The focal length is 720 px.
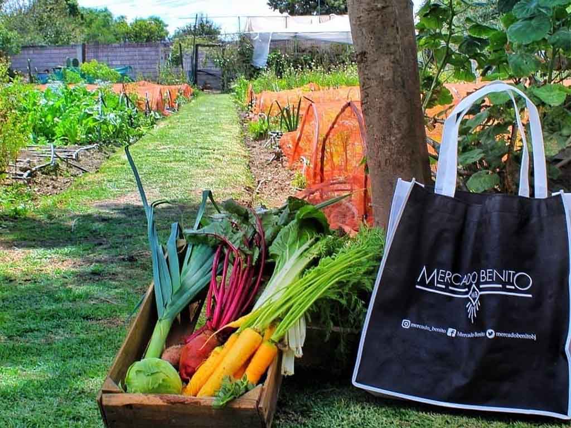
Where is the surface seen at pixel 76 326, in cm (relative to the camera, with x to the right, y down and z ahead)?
(-103, 55, 353)

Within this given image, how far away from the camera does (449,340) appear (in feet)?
7.67

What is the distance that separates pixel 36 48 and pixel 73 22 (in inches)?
1336

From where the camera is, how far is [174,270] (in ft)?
9.45

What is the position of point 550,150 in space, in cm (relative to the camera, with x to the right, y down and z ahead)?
(116, -28, 313)

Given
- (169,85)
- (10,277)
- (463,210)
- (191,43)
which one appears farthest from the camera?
(191,43)

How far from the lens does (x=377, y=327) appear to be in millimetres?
2408

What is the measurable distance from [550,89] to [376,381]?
1401mm

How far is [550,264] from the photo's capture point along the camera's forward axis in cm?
231

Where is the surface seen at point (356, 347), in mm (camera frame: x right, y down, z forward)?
(263, 500, 2680)

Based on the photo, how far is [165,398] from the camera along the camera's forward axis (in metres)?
2.19

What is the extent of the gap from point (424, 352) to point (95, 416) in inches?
46.3

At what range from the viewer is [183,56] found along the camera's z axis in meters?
36.3

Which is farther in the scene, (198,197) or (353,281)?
(198,197)

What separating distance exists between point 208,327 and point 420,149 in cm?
109

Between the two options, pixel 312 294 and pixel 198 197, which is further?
pixel 198 197

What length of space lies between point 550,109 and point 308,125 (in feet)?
11.3

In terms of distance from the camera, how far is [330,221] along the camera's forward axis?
412 centimetres

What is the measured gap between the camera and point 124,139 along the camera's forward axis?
1220cm

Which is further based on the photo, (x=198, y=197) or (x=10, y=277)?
(x=198, y=197)

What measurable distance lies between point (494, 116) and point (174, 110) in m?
17.9

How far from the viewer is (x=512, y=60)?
300 cm

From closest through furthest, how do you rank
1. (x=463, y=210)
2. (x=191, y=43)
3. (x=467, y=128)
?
(x=463, y=210) < (x=467, y=128) < (x=191, y=43)
